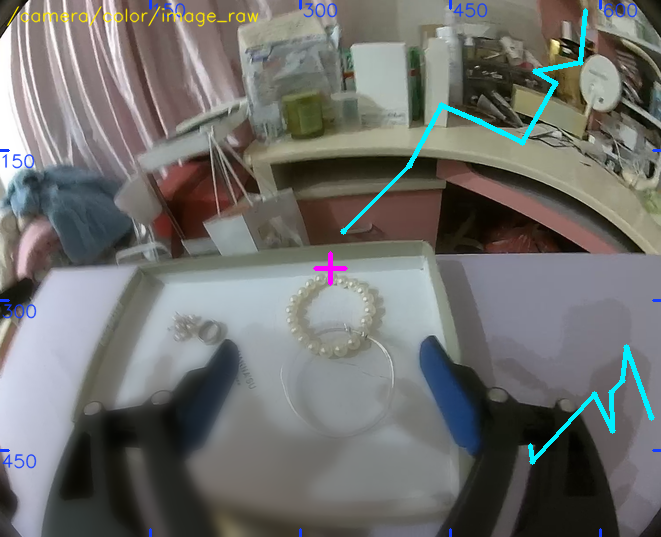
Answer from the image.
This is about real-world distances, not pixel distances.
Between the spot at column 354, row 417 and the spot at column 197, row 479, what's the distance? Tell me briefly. Close to 12 cm.
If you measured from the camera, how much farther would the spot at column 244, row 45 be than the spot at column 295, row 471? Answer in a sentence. My estimate is 32 cm.
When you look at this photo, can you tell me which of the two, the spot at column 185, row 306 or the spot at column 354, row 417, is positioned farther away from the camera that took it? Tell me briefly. the spot at column 185, row 306
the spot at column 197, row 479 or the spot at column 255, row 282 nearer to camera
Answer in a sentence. The spot at column 197, row 479 is closer.
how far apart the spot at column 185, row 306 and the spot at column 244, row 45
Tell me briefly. 60 cm
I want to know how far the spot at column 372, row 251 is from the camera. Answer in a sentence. I'd estimate 22 cm.
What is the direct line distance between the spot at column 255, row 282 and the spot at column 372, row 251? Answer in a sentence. I'd say 11 cm.
